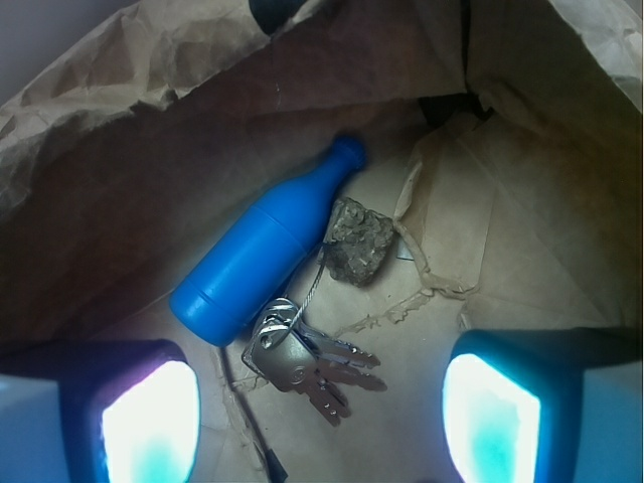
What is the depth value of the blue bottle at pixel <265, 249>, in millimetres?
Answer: 136 millimetres
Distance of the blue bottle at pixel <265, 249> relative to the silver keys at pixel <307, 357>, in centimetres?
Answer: 5.1 centimetres
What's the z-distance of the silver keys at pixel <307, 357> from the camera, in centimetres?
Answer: 14.3 centimetres
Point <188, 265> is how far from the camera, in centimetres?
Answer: 16.5 centimetres
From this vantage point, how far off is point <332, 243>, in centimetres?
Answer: 13.7 centimetres
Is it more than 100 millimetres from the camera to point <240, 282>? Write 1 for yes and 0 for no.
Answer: 1
